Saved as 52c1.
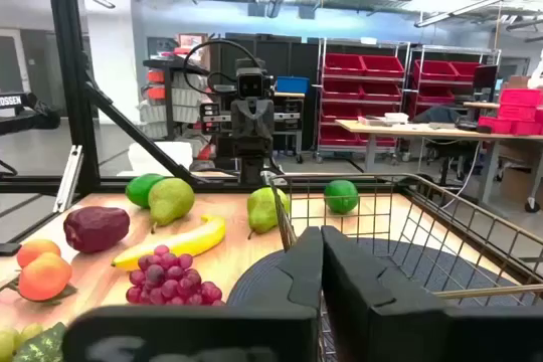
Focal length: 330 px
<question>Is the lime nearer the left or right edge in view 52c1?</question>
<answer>Left</answer>
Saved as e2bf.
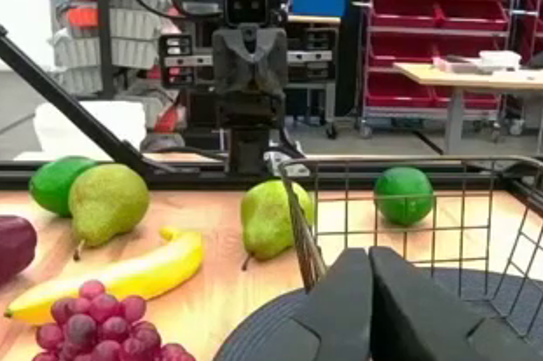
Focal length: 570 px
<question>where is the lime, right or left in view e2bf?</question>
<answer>Left</answer>
